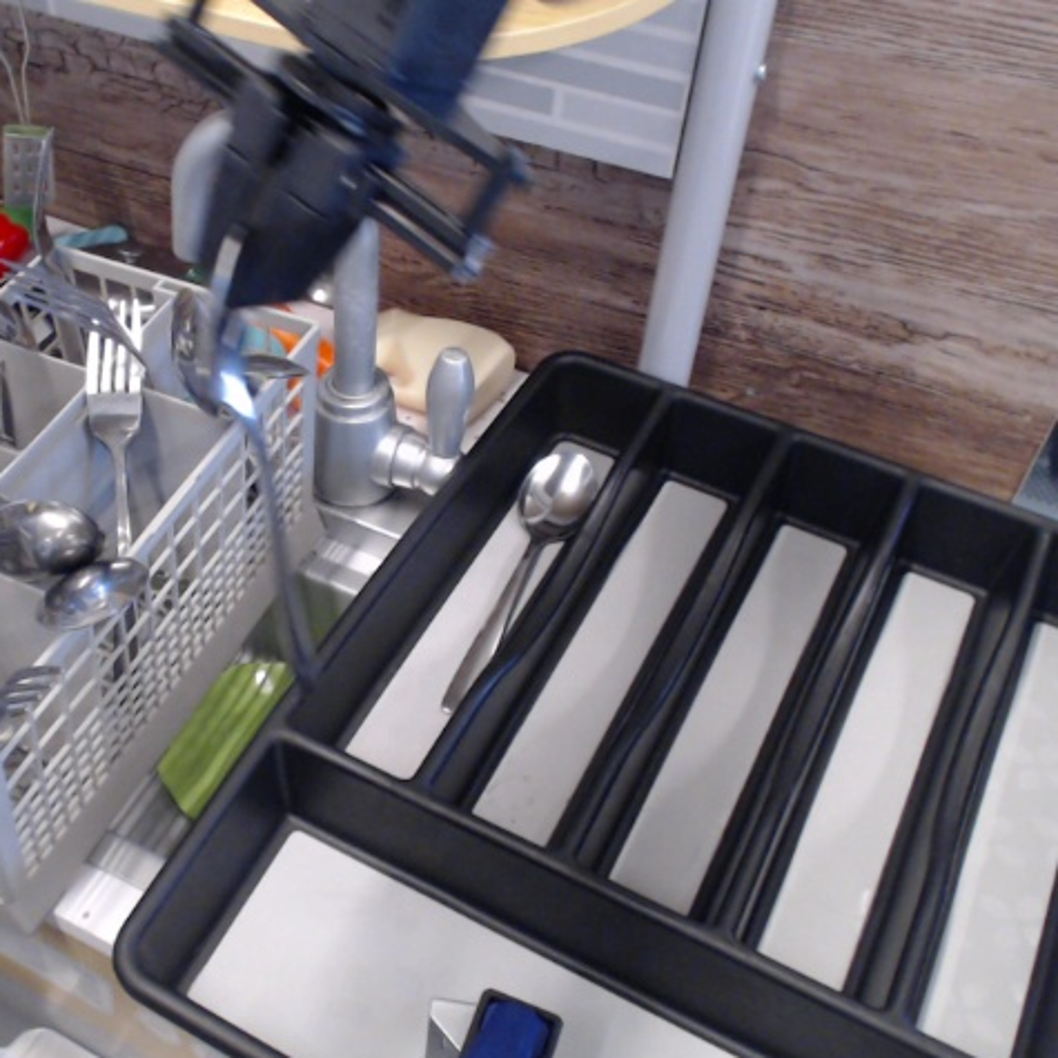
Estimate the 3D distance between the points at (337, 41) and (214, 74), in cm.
4.0
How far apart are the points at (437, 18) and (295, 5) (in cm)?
4.1
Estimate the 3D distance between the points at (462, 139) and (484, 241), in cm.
2.5
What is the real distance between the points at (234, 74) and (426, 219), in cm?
6.3
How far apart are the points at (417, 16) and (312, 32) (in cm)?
2.6
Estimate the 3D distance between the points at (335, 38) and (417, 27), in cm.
2.0
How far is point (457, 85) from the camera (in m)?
0.340
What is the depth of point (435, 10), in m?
0.305
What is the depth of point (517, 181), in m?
0.307
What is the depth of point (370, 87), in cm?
31.0
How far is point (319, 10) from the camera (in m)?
0.311
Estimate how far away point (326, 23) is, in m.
0.311
